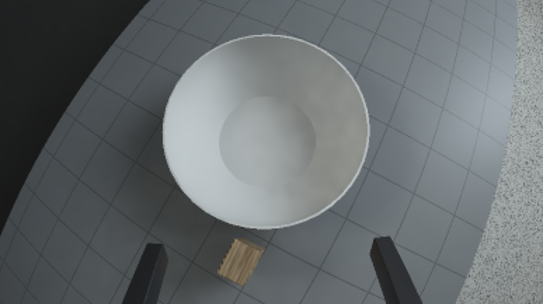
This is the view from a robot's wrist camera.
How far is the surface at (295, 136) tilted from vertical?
about 90 degrees
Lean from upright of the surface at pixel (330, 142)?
about 52 degrees
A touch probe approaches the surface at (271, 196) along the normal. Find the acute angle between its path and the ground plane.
about 54 degrees
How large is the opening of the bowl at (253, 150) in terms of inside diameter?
about 18.7 cm
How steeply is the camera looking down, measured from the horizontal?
about 74 degrees
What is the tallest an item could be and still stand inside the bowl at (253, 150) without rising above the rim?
about 5.8 cm
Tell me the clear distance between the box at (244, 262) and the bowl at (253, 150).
about 1.1 cm
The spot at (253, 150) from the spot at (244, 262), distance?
about 13.1 cm
